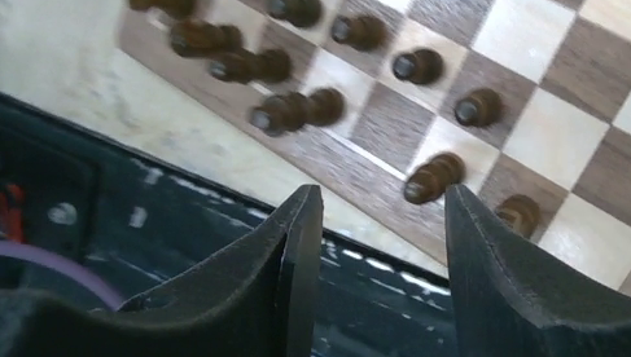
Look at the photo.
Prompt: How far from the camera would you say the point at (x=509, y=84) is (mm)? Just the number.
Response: 211

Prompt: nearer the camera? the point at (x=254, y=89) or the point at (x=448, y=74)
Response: point at (x=448, y=74)

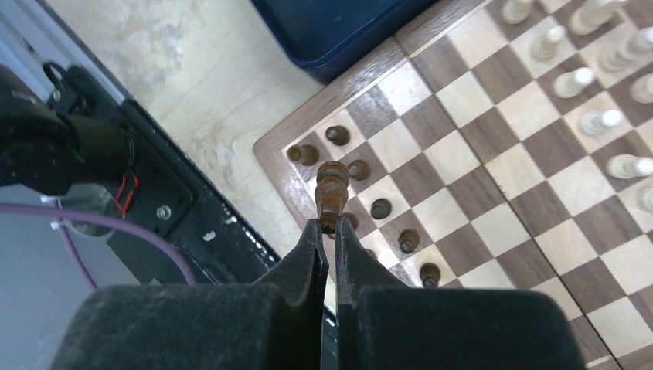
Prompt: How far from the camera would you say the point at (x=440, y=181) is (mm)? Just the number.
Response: 243

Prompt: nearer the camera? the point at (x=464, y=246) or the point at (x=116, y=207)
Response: point at (x=464, y=246)

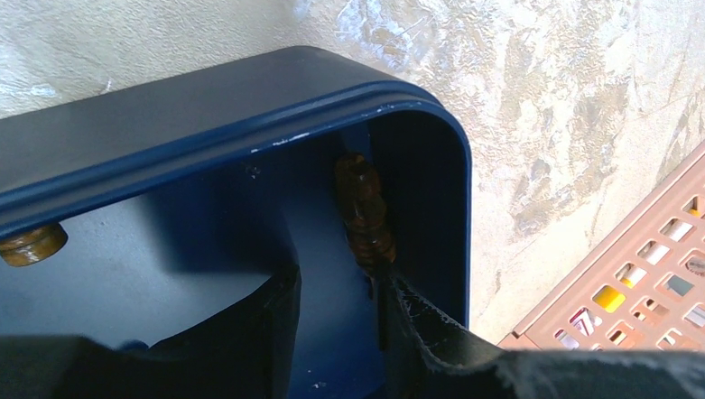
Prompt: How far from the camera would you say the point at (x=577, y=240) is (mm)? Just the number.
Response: 241

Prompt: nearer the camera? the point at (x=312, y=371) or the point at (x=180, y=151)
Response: point at (x=180, y=151)

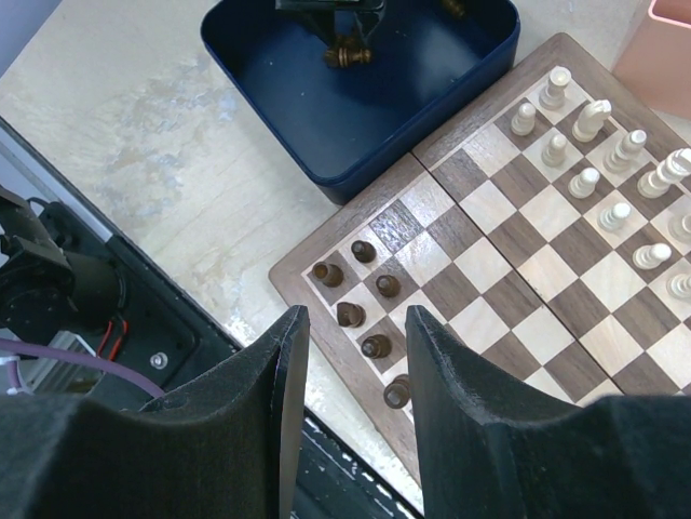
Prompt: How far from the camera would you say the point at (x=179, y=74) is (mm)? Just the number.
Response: 440

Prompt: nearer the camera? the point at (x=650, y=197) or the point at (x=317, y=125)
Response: point at (x=650, y=197)

